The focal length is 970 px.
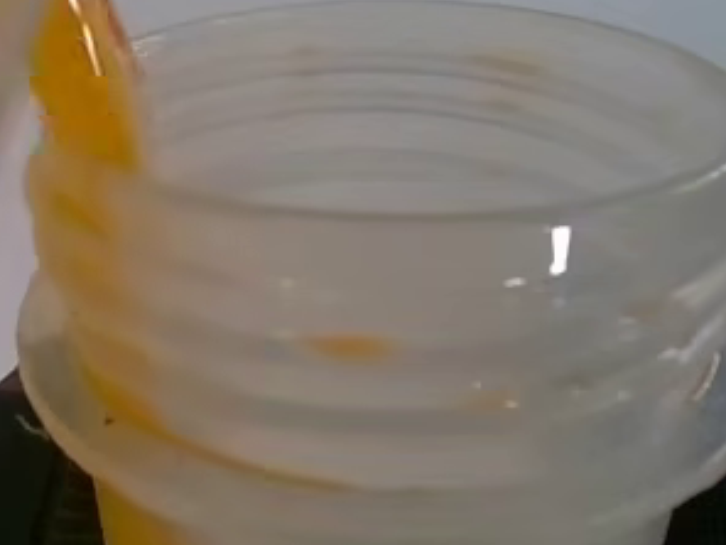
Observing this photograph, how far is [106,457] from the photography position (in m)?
0.067

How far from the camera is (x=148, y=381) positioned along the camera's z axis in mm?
70

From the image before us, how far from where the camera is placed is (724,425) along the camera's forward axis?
76mm

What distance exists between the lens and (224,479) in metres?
0.067

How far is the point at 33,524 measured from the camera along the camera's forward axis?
0.063 metres

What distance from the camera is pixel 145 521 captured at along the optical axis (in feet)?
0.221

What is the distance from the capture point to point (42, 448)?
67 mm
